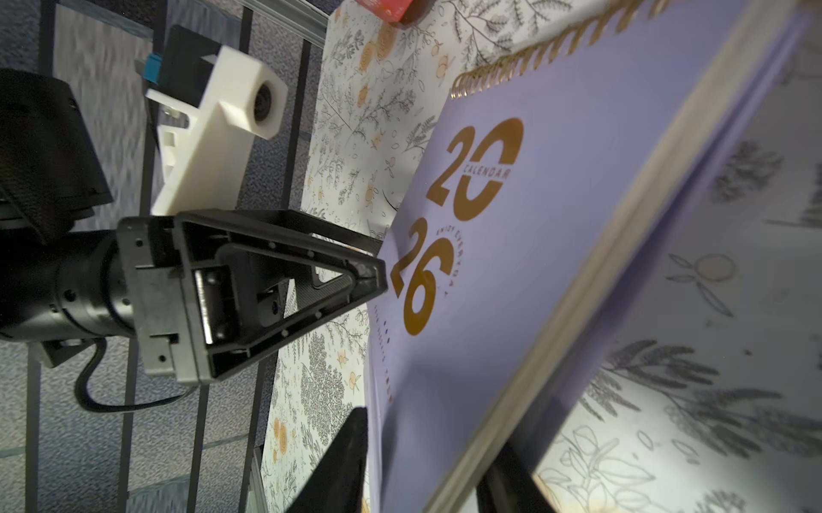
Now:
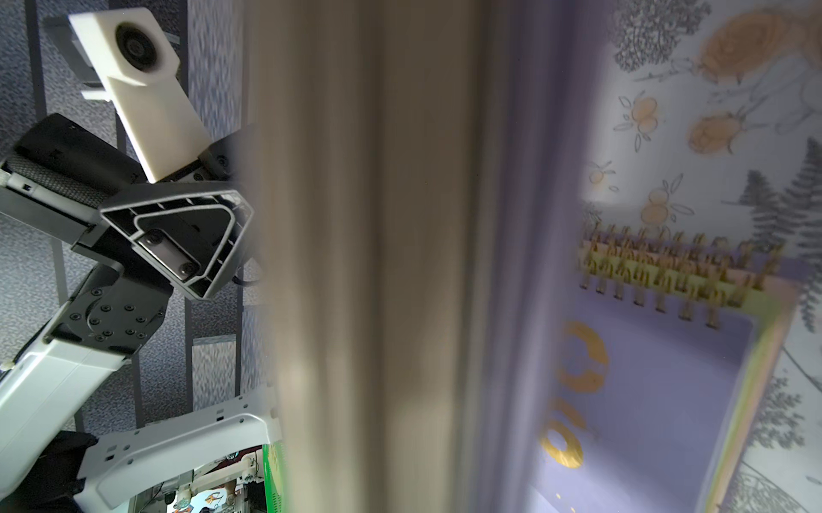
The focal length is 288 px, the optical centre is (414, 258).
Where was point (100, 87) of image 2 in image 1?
moved
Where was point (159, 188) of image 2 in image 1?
moved
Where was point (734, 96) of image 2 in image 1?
out of view
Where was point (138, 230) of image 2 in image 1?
moved
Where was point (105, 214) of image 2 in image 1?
moved
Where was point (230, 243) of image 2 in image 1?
moved
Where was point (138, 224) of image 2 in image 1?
moved
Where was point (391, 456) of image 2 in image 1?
moved
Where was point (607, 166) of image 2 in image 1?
out of view
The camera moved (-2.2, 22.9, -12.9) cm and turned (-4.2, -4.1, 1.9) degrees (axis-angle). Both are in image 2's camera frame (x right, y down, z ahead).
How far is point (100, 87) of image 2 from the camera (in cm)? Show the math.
Match in image 1: it moved, so can't triangulate
Depth by eye ≈ 16.6 cm
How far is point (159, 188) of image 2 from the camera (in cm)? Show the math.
Match in image 1: it moved, so can't triangulate
Depth by eye ≈ 14.9 cm
